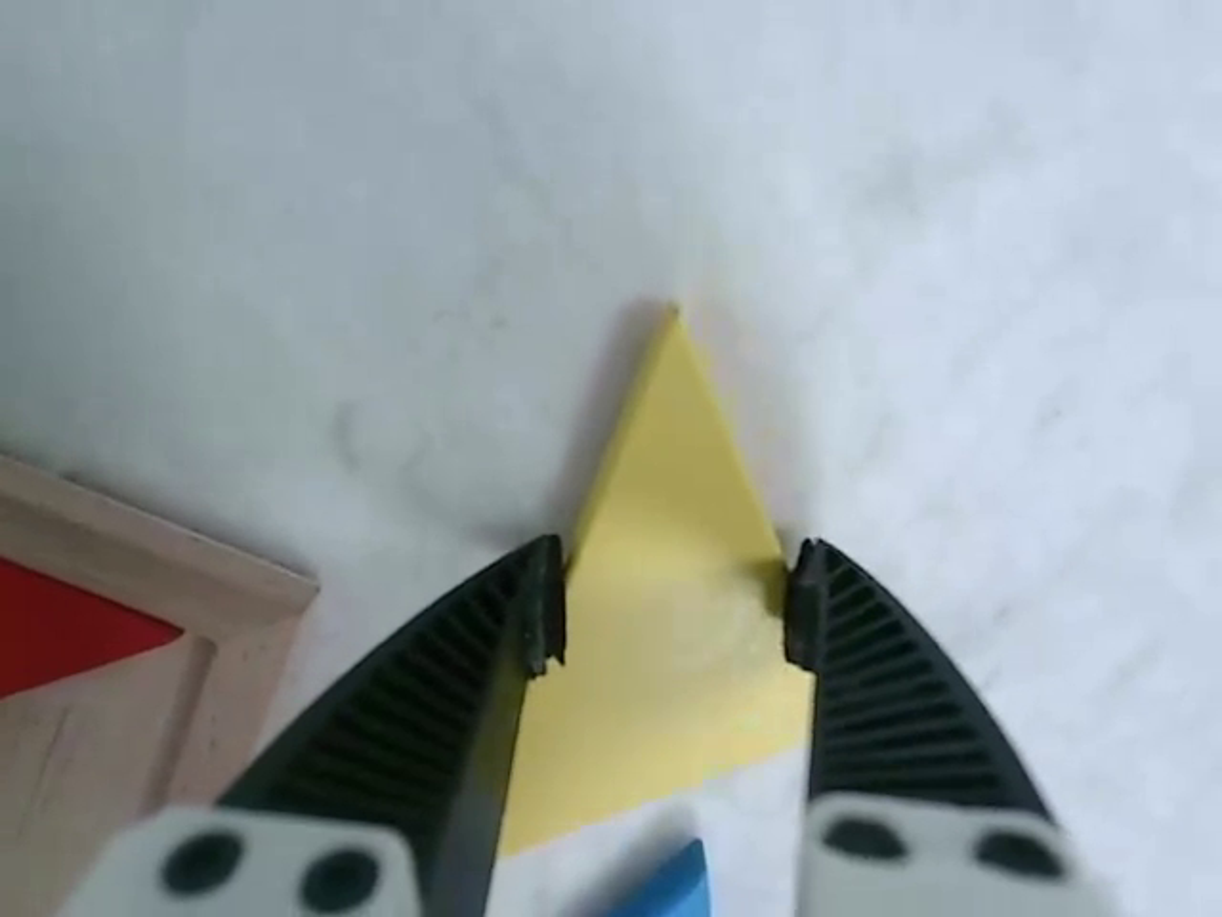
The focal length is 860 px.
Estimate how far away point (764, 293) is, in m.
0.110
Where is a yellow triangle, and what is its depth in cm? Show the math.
Position in the image: (671, 478)
Opposite edges: (567, 579), (782, 641)
Apparent size = √((782 - 567)² + (641 - 579)²) = 224 px
Actual size ≈ 3.3 cm
Depth = focal length × actual size / apparent size = 860 × 3.3 / 224 = 12.7 cm
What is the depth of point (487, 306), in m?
0.112
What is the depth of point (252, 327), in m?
0.114
